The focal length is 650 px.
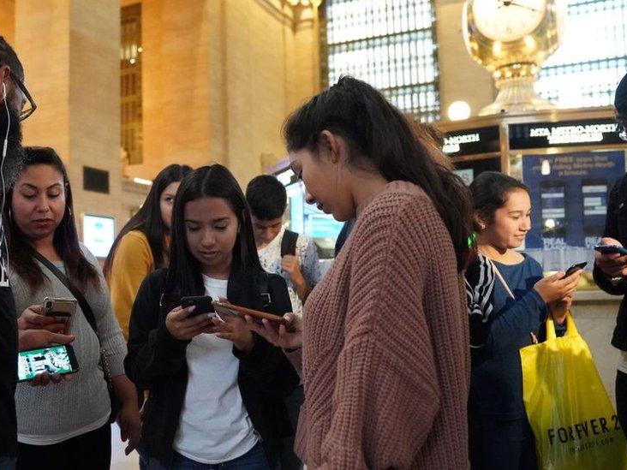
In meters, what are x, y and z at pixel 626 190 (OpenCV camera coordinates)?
(1.23, -0.18, 2.53)

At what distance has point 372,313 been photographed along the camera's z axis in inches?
44.3

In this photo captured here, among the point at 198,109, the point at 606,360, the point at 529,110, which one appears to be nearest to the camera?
the point at 606,360

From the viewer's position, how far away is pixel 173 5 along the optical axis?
20.7 metres

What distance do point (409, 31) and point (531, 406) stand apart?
79.3ft

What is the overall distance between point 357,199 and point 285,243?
2625 mm

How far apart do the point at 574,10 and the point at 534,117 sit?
21.3 metres

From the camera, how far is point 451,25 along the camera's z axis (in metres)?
22.6

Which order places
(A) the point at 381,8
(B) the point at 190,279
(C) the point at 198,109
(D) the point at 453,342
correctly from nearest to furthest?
1. (D) the point at 453,342
2. (B) the point at 190,279
3. (C) the point at 198,109
4. (A) the point at 381,8

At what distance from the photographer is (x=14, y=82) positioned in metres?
1.83

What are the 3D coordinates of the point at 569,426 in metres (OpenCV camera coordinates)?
(0.94, 0.70, 2.36)

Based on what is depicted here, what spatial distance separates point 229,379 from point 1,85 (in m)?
1.11

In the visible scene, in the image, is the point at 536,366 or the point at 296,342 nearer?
the point at 296,342

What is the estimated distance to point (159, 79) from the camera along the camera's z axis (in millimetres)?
20518

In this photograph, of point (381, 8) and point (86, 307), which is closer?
point (86, 307)

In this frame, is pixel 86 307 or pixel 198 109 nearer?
pixel 86 307

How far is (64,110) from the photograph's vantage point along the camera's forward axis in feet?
48.8

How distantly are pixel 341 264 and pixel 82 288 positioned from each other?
4.88 ft

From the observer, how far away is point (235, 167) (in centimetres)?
2056

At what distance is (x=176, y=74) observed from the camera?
20.5m

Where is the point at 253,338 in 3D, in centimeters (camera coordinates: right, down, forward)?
(-19, 33, 206)

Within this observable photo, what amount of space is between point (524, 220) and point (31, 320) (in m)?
1.93

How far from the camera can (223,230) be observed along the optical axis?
2.29 m
